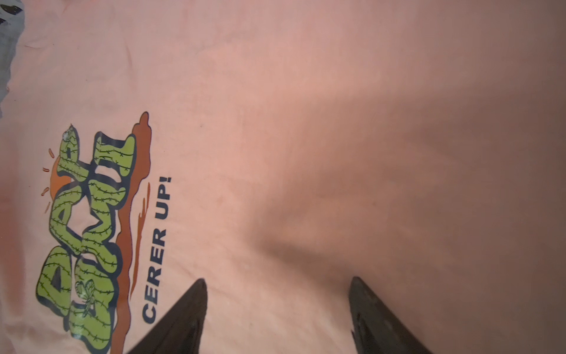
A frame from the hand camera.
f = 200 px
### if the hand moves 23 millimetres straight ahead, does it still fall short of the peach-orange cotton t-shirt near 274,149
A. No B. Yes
B

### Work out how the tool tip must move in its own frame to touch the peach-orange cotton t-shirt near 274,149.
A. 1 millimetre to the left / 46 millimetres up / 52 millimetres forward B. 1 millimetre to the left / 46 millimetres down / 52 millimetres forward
A

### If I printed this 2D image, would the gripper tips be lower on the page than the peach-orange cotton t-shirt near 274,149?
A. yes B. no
A

